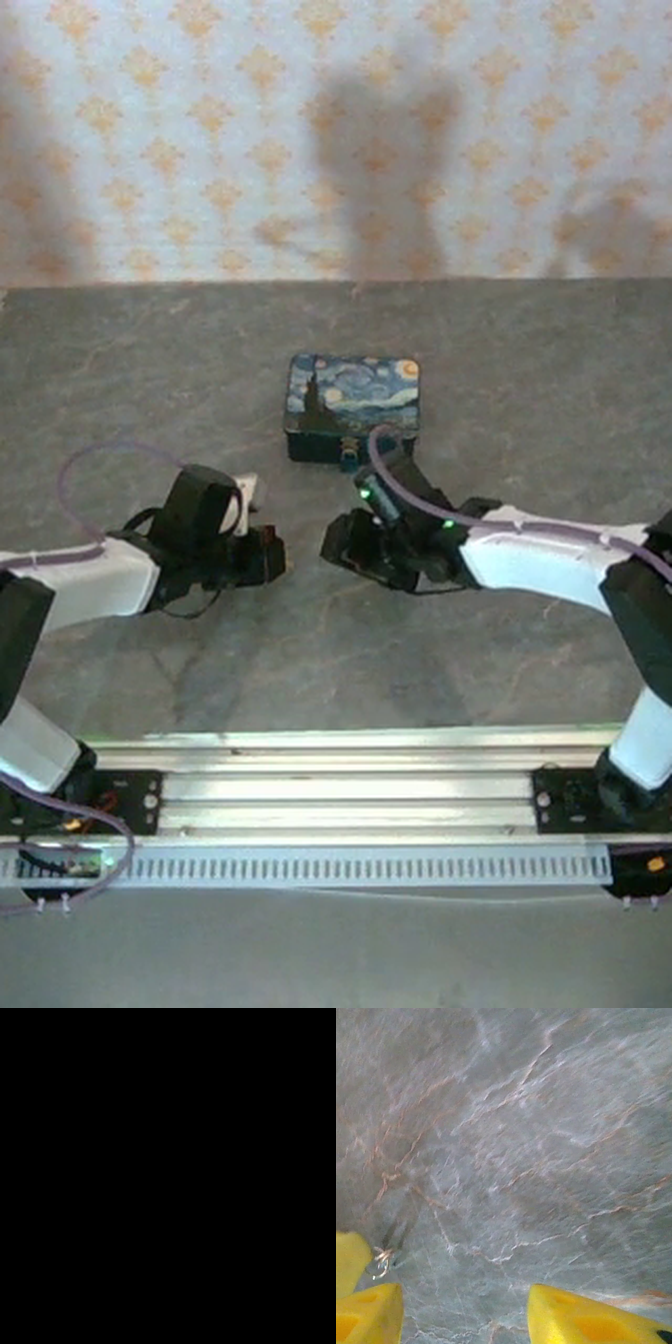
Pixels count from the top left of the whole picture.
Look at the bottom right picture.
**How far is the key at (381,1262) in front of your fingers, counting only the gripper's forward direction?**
7 centimeters.

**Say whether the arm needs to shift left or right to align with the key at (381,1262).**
Left.

